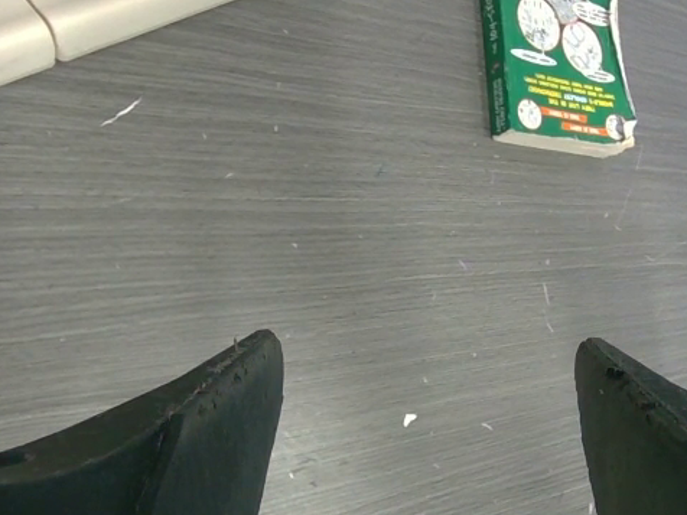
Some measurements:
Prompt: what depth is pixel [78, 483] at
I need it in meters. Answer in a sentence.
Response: Along the camera's viewing axis, pixel [78, 483] is 0.069 m out.

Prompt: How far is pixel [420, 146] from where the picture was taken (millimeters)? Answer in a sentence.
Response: Pixel [420, 146] is at a depth of 428 mm.

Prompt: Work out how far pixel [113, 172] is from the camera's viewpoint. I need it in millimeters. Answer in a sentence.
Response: Measured from the camera, pixel [113, 172] is 337 mm away.

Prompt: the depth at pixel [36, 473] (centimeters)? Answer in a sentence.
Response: From the viewpoint of this photo, pixel [36, 473] is 6.8 cm away.

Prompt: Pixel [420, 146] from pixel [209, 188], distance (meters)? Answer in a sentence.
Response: The distance from pixel [420, 146] to pixel [209, 188] is 0.149 m.

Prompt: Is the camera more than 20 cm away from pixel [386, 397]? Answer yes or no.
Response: Yes.

